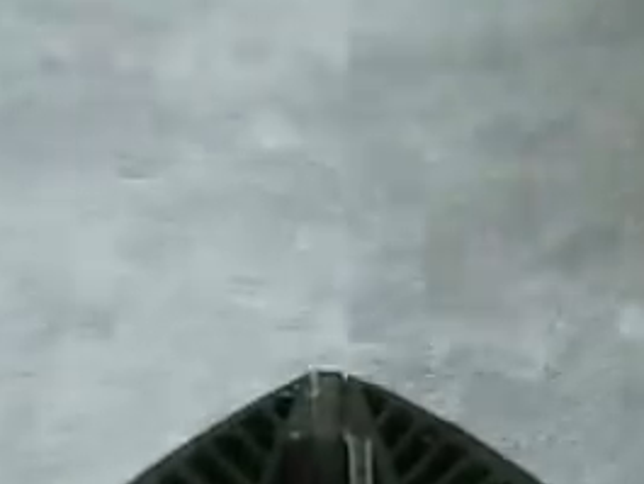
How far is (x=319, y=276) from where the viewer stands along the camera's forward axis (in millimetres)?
138

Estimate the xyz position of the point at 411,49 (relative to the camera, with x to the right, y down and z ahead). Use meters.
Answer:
(0.010, -0.021, 0.120)

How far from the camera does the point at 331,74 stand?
12.3 centimetres

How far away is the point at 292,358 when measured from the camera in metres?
0.145

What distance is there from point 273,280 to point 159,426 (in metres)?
0.029

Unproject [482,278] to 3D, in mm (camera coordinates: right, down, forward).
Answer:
(20, 5, 137)

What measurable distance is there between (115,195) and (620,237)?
0.061 metres

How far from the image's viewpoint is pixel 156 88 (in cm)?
12.6

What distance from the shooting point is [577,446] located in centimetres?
15.0

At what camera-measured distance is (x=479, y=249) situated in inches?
5.29

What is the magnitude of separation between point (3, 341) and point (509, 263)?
66 mm

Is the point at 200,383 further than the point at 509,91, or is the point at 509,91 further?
the point at 200,383

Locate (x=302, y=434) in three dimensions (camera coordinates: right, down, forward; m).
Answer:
(-0.002, 0.020, 0.115)

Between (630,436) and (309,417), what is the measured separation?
5.4cm

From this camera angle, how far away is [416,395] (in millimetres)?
147

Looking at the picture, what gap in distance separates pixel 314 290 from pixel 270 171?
0.058ft

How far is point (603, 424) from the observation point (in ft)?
0.486

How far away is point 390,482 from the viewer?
0.106m
